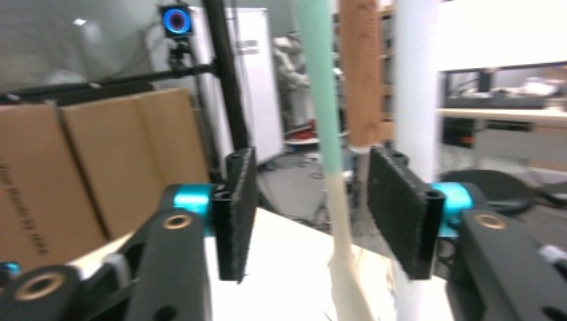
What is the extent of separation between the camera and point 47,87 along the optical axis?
1059 mm

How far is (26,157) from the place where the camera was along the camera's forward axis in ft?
5.130

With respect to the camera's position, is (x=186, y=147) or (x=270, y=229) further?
(x=186, y=147)

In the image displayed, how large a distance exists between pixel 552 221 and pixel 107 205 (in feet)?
8.193

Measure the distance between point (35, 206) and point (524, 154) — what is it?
8.906 feet

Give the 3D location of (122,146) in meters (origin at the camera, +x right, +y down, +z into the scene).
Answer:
(-1.009, -0.083, 1.806)

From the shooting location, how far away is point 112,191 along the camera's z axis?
1.794 metres

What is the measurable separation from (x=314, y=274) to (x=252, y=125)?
209.5 cm

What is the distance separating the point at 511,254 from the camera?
5.5 cm

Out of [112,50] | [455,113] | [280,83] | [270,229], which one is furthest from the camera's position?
[280,83]

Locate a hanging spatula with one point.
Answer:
(330, 174)

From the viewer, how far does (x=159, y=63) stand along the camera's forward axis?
2.385 m

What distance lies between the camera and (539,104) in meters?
1.225

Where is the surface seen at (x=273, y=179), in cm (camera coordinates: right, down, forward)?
(-9.2, 17.6, 253.7)

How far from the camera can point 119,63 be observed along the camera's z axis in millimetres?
2470

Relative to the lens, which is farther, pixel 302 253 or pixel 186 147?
pixel 186 147

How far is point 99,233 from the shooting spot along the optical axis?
1842 millimetres

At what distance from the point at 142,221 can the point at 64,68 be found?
4.485 ft
